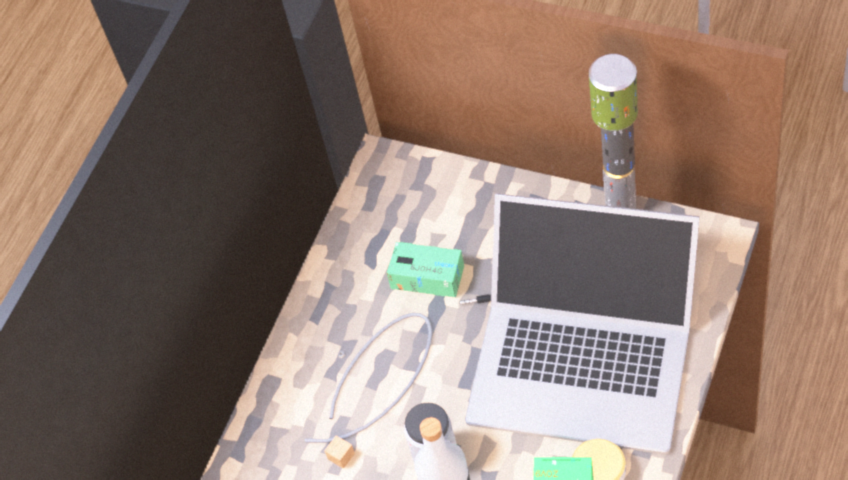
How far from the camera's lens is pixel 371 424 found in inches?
106.14

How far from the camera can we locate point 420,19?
9.217 ft

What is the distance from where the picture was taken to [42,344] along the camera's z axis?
2313 millimetres

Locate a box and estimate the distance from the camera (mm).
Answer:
[425,269], 2794 mm

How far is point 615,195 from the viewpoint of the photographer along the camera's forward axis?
2.80 m

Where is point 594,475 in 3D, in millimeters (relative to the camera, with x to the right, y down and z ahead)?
(265, 367, 2561)

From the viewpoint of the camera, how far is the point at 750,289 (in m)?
3.13

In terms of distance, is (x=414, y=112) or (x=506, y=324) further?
(x=414, y=112)

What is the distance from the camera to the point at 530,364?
106.70 inches

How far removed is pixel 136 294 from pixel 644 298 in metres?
0.82

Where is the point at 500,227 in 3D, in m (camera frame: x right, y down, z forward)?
(0.127, -0.021, 2.721)

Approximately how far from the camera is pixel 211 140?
267.4cm

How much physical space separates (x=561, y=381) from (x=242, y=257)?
2.031 ft

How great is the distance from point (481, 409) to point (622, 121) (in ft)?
1.70

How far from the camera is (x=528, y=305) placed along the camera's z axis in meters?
2.76

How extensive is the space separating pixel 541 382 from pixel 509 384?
5.2cm

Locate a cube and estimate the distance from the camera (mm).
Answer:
[339, 452], 2644 mm
